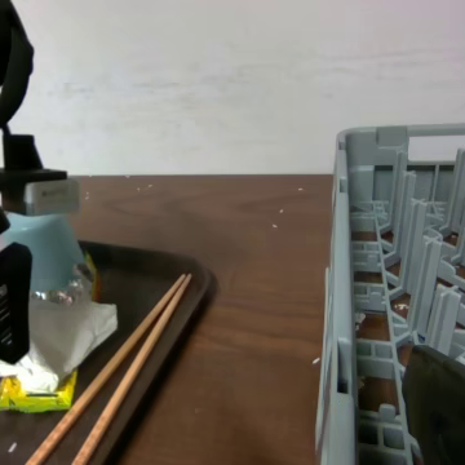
1. How far does the hand have to reach forward to get level with the black tray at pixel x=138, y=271? I need it in cm. Roughly is fine. Spell it out.
thirty-one centimetres
2. Is the black tray further left than the gripper is? Answer yes or no.
yes
